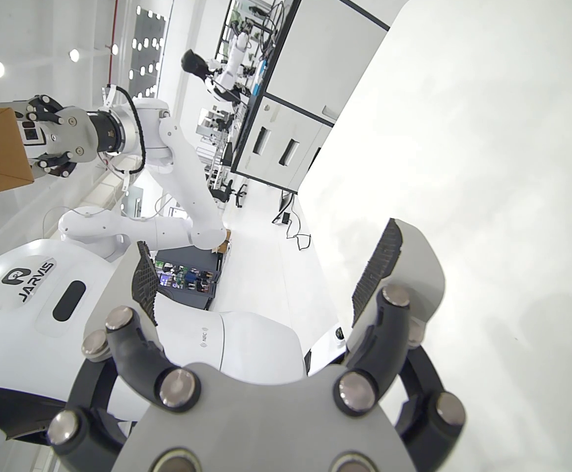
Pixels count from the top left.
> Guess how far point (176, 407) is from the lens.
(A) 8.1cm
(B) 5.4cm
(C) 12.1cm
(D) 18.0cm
B
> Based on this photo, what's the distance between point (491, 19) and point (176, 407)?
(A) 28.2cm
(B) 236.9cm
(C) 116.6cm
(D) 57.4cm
D
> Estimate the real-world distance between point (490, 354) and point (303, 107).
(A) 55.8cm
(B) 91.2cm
B
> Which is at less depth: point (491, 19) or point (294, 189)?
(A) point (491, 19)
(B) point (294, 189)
A
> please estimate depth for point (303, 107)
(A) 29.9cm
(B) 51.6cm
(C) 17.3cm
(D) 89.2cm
D
